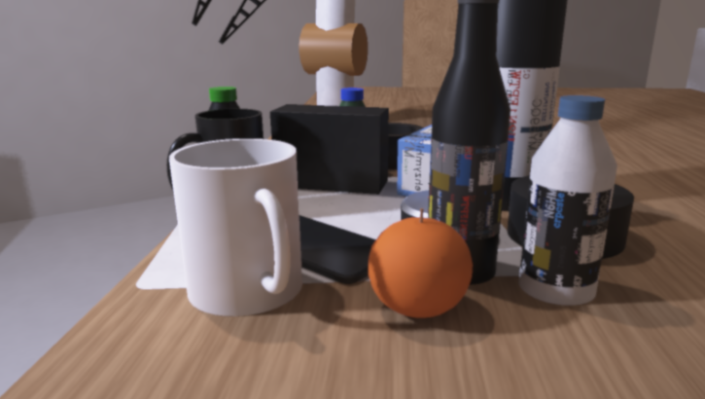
(1) What distance is pixel [513, 96] from the camera at? Reply in plain English.
Solution: Looking through the camera, pixel [513, 96] is about 21.4in away.
(2) What is the depth value of the bottle at pixel [472, 129]? Reply in plain English.
Solution: The distance between the lens and the bottle at pixel [472, 129] is 15.1in.
(3) Based on this photo, what's the distance between pixel [623, 350] and the mug at pixel [238, 224]? Reply in plain English.
Solution: As the crow flies, pixel [623, 350] to the mug at pixel [238, 224] is 10.6in.
(4) Tell me the distance from the camera to the box at pixel [335, 145]. Reply in plain English.
Solution: In camera coordinates, the box at pixel [335, 145] has a depth of 25.0in.
(5) What depth does the camera see pixel [458, 29] at? Reply in plain English.
Solution: The range from the camera to pixel [458, 29] is 15.1in.
